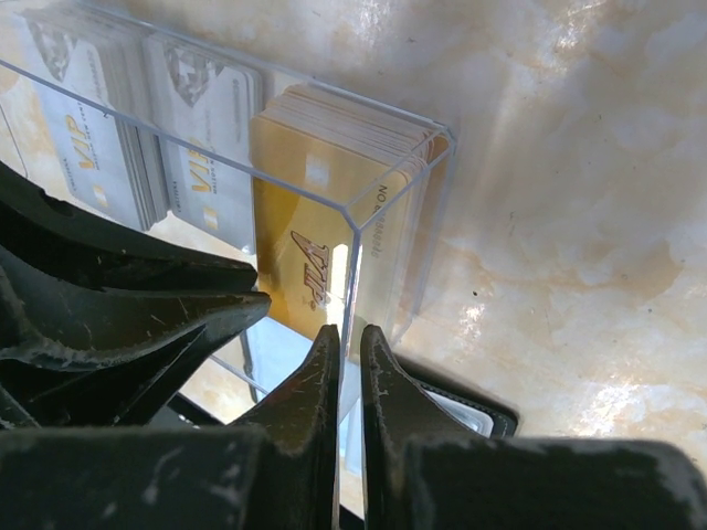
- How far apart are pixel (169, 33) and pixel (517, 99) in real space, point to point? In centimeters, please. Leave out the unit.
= 14.2
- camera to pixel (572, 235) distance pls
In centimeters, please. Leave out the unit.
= 14.7
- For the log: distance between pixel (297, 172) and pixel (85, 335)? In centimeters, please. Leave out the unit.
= 7.7
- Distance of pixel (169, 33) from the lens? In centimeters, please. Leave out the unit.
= 19.3
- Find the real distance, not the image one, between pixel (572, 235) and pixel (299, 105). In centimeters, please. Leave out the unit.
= 9.5
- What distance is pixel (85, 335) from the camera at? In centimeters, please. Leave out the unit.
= 9.1
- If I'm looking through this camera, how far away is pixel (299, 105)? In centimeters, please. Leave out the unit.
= 15.3
